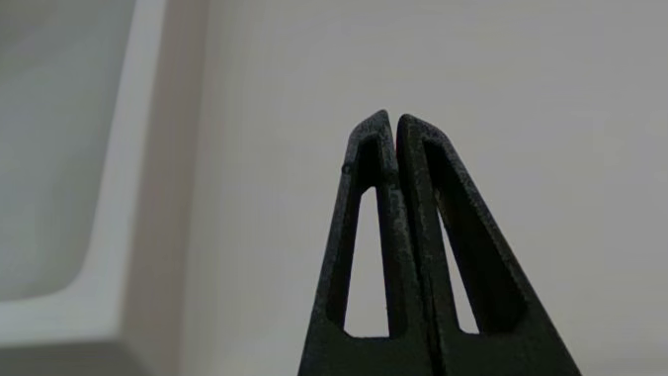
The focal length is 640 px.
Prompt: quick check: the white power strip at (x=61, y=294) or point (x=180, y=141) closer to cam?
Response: Not in the image.

Prompt: Please report the distance between the lens and the counter at (x=557, y=52).
Response: 0.333 meters.

